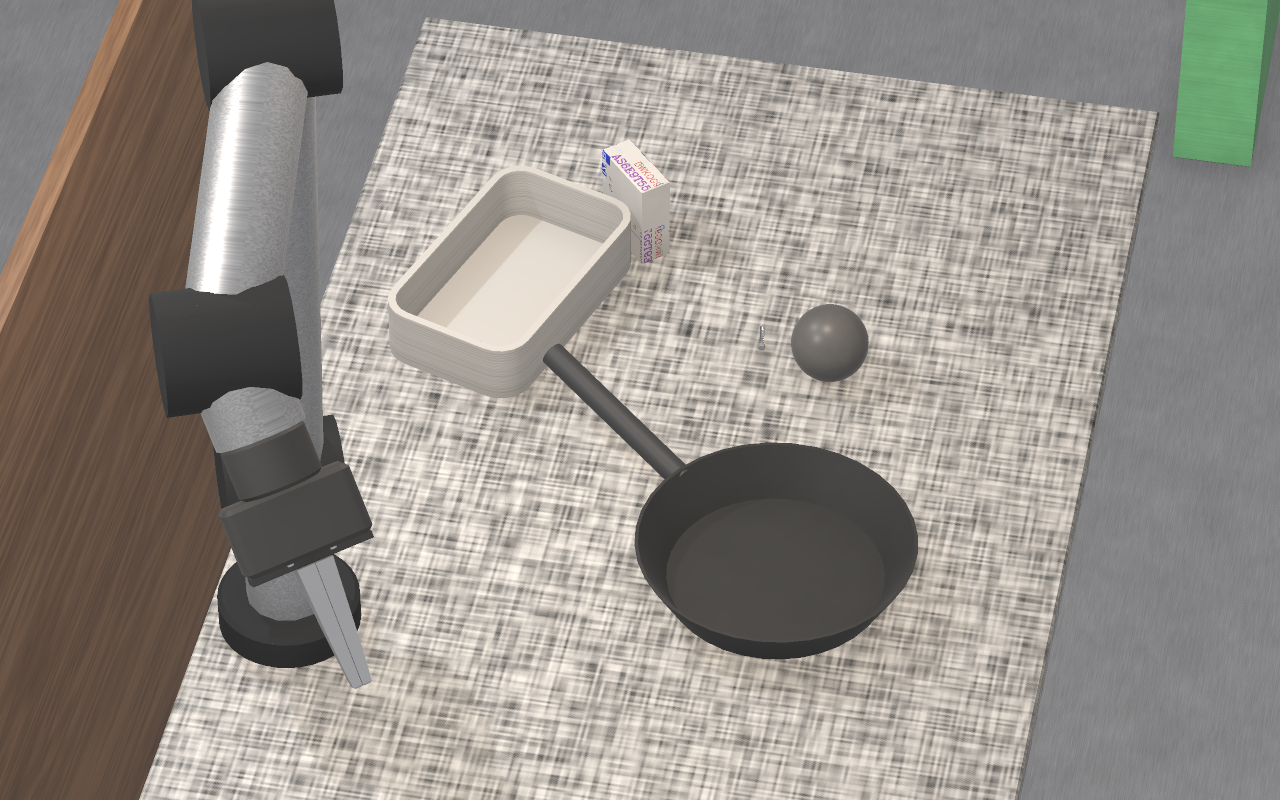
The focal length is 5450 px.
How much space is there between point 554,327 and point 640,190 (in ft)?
0.510

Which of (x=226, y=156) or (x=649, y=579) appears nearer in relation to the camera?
(x=226, y=156)

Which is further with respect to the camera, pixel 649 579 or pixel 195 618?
pixel 195 618

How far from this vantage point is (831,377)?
4779mm

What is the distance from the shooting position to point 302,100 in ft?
13.201

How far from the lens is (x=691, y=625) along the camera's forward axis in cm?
454.9

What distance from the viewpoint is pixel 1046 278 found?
4908 mm

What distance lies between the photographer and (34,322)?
15.080 feet

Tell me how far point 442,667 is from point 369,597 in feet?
0.342

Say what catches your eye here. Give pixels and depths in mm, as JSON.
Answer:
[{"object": "pan", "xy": [762, 536], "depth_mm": 4662}, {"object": "ball", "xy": [829, 343], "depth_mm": 4761}]

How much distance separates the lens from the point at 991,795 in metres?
4.449

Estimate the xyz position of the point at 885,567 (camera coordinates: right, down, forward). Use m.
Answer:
(0.209, 0.142, 4.632)

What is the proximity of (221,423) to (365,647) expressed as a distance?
25.36 inches

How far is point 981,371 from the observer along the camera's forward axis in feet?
15.810

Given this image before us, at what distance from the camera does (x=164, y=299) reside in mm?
3953

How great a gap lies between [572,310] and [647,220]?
0.120 meters

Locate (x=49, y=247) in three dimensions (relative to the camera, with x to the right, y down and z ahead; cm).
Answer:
(-50.0, -12.9, 461.1)

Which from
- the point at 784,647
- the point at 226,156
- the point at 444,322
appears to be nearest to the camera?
the point at 226,156
